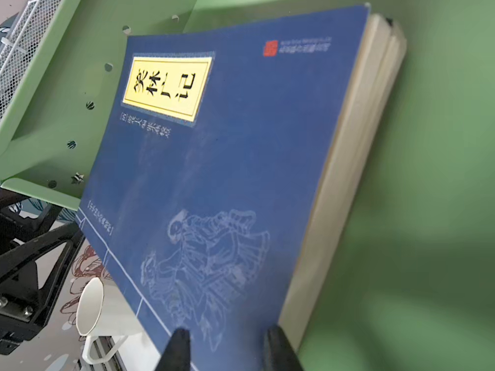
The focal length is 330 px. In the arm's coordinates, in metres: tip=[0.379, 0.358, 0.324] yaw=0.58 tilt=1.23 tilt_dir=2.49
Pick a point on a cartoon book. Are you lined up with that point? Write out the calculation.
Cartoon book: at (223, 180)
Spot straight below the gripper: (245, 346)
Offset right in the picture ≈ -0.003 m
Offset up in the picture ≈ 0.054 m
Picture right, in the arm's axes = (cos(yaw), sin(yaw)) = (cos(0.58), sin(0.58)) = (0.836, 0.548)
Picture up, in the arm's axes = (-sin(yaw), cos(yaw)) = (-0.548, 0.836)
Move = offset right × picture right + offset up × picture up = -0.003 × (0.836, 0.548) + 0.054 × (-0.548, 0.836) = (-0.032, 0.043) m
New position = tip + move = (0.379, 0.358) + (-0.032, 0.043) = (0.347, 0.401) m
Length of the move = √((-0.032)² + 0.043²) = 0.054 m
Lined up (within 0.02 m)? 0.054 ≥ 0.02, so no
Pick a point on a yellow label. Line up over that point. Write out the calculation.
Yellow label: at (167, 81)
Spot straight below the gripper: (245, 346)
Offset right in the picture ≈ -0.038 m
Offset up in the picture ≈ 0.126 m
Picture right, in the arm's axes = (cos(yaw), sin(yaw)) = (cos(0.58), sin(0.58)) = (0.836, 0.548)
Picture up, in the arm's axes = (-sin(yaw), cos(yaw)) = (-0.548, 0.836)
Move = offset right × picture right + offset up × picture up = -0.038 × (0.836, 0.548) + 0.126 × (-0.548, 0.836) = (-0.101, 0.085) m
New position = tip + move = (0.379, 0.358) + (-0.101, 0.085) = (0.278, 0.443) m
Length of the move = √((-0.101)² + 0.085²) = 0.132 m
Lined up already (within 0.02 m)? 0.132 ≥ 0.02, so no
